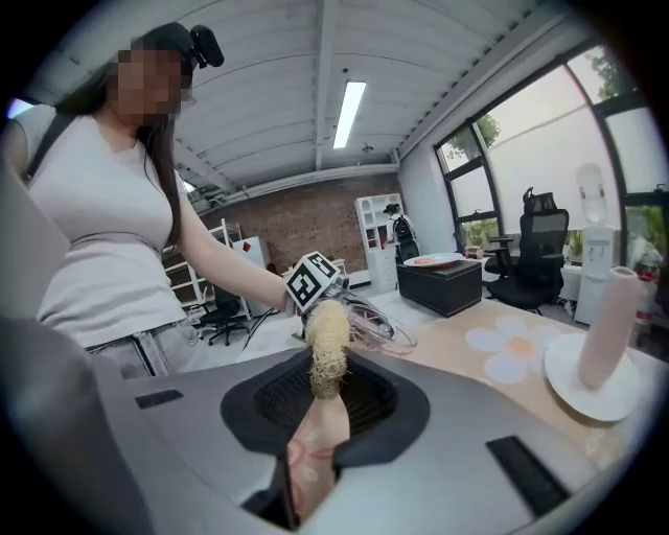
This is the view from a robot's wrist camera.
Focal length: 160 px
| measured depth of the point at (436, 170) (meters) | 2.24 |
| measured depth of the point at (373, 228) (meters) | 3.12 |
| the point at (388, 283) observed depth (meters) | 2.99 |
| shallower of the point at (308, 296) and the point at (344, 329) | point at (344, 329) |
| less depth (the point at (220, 232) vs the point at (319, 233)) | point at (220, 232) |
| 3D distance between the point at (373, 228) and the point at (220, 232) (meters) | 2.99 |
